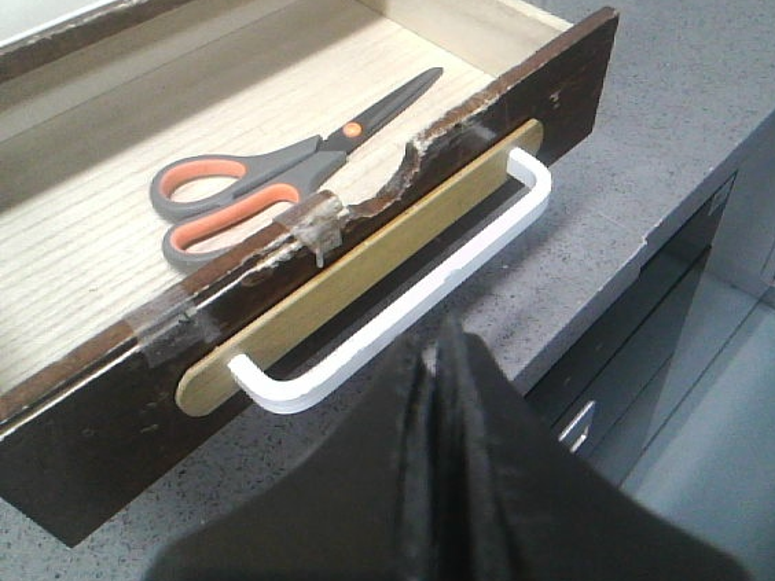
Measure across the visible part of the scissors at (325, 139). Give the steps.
Real size ≈ 16.8 cm
Opposite edges: (173, 221), (436, 80)
Size in the image = √((436 - 173)² + (221 - 80)²) = 298 px
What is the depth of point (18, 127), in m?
0.37
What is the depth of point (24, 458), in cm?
19.9
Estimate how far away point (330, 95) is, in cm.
39.6
